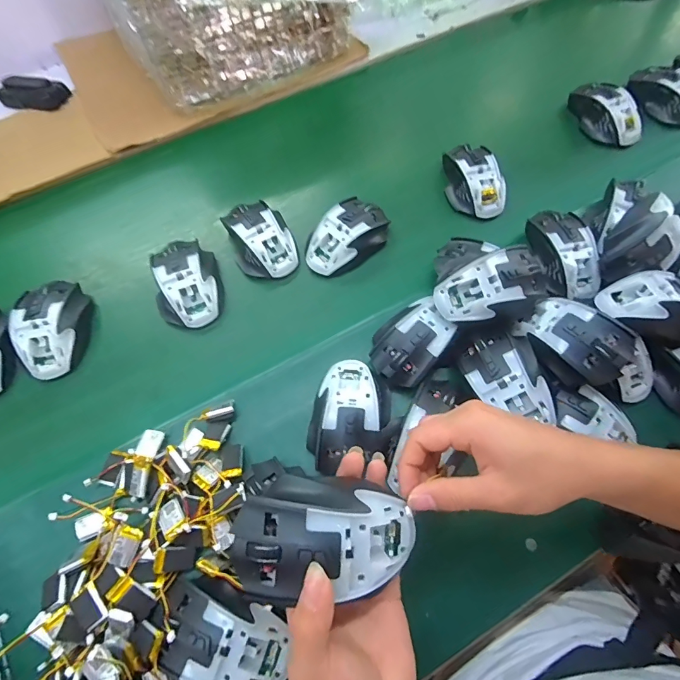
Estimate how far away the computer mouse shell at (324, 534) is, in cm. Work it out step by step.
Endpoints: (233, 540), (416, 540)
Physical size ≈ 11.6 cm
Size in pixels = 416 − 233 = 183 px
Focal length ≈ 400 px
Distance = focal length × physical size / size in pixels = 400 × 11.6 / 183 = 25.4 cm
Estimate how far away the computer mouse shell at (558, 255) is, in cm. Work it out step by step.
Endpoints: (545, 211), (590, 299)
Physical size ≈ 11.4 cm
Size in pixels = √((590 − 545)² + (299 − 211)²) = 99 px
Distance = focal length × physical size / size in pixels = 400 × 11.4 / 99 = 46.1 cm
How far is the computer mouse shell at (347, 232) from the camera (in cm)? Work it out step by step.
Endpoints: (307, 266), (381, 209)
Physical size ≈ 11.3 cm
Size in pixels = √((381 − 307)² + (266 − 209)²) = 93 px
Distance = focal length × physical size / size in pixels = 400 × 11.3 / 93 = 48.6 cm
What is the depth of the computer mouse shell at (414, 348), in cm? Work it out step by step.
Endpoints: (378, 375), (440, 313)
Physical size ≈ 9.0 cm
Size in pixels = √((440 − 378)² + (375 − 313)²) = 88 px
Distance = focal length × physical size / size in pixels = 400 × 9.0 / 88 = 40.9 cm
